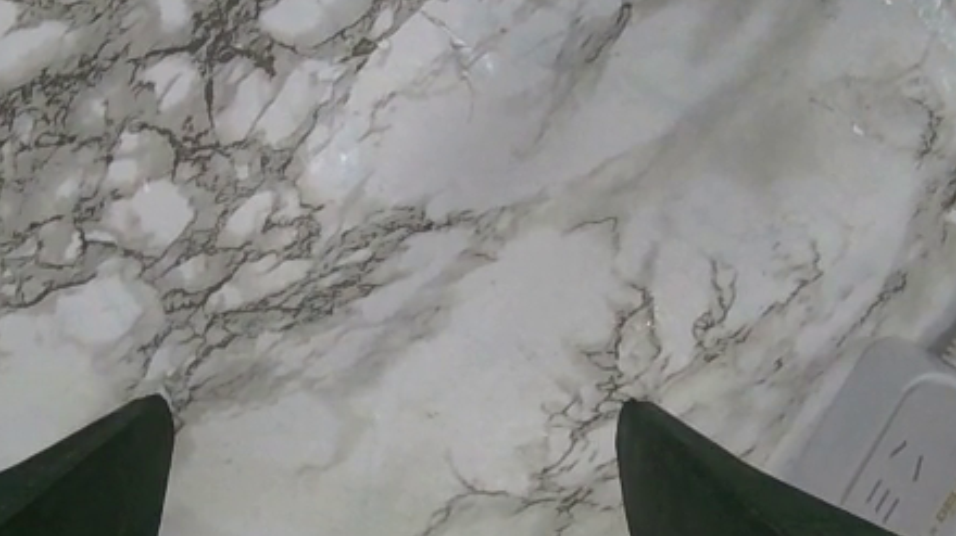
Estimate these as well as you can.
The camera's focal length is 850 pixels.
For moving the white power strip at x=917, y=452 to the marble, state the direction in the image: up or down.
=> up
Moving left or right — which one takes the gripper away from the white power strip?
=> left
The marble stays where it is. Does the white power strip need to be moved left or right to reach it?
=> left
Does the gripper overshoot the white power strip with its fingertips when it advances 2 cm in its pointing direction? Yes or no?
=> No
